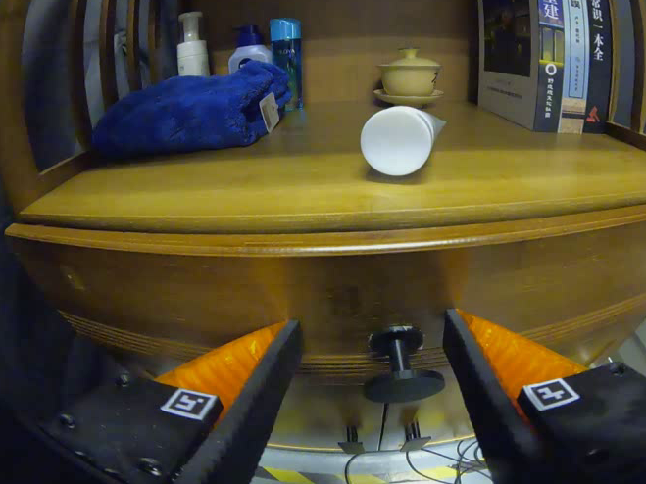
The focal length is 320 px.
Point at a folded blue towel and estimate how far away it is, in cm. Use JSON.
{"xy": [187, 115], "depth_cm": 21.7}
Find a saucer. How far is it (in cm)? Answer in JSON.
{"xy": [408, 99], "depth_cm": 37.1}
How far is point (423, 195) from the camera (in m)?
0.15
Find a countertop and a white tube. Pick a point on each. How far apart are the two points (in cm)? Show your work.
Countertop: pixel (280, 192), depth ≈ 15.6 cm
White tube: pixel (401, 139), depth ≈ 15.5 cm
Gap across the image ≈ 6.7 cm
Depth gap = 15.6 - 15.5 = 0.1 cm
Total distance = √(gap across the image² + depth gap²) = √(6.7² + 0.1²) = 6.7 cm
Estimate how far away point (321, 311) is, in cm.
13.5
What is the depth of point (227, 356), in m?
0.10
